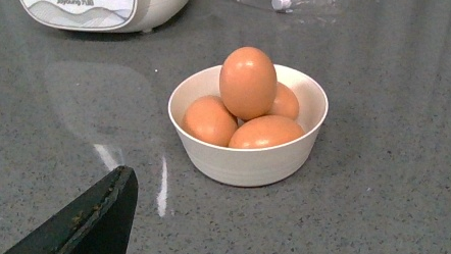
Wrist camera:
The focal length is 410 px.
| L/R of the round white bowl near 249,159 w.r.t. gripper | left |
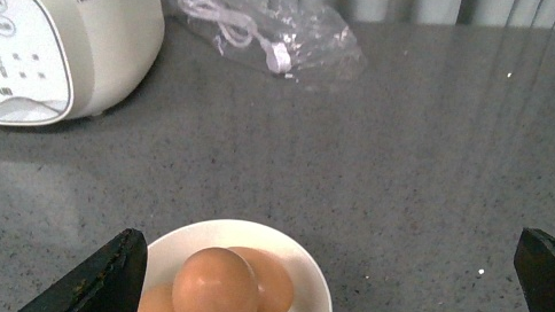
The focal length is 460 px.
| L/R of the egg near 216,294 w.r.t. gripper | left |
